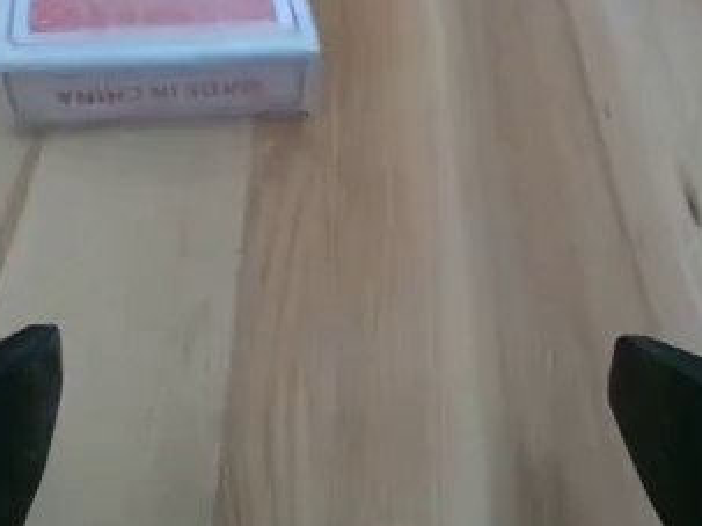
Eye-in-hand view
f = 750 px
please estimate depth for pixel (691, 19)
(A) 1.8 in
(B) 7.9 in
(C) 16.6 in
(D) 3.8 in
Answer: (B) 7.9 in
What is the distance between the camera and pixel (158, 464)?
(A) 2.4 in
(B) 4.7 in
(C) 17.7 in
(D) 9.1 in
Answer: (B) 4.7 in
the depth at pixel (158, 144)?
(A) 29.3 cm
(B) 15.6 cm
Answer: (B) 15.6 cm
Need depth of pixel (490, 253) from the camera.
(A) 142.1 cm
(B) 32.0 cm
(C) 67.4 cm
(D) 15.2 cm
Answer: (D) 15.2 cm
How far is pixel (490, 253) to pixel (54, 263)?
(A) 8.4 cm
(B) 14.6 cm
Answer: (A) 8.4 cm
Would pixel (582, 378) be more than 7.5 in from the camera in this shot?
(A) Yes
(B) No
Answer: (B) No
